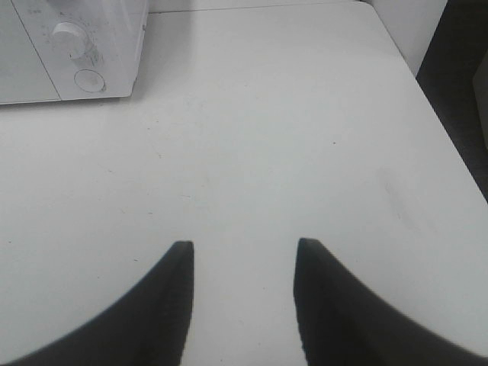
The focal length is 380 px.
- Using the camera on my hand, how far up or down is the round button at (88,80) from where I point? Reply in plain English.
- In the wrist camera image, the vertical offset of the round button at (88,80) from the gripper's pointing line is 0.4 cm up.
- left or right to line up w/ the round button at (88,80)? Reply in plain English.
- The round button at (88,80) lies to the gripper's left.
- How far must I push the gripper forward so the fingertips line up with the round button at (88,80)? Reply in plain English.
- The remaining forward travel before the fingers are even with the round button at (88,80) is 39.8 cm.
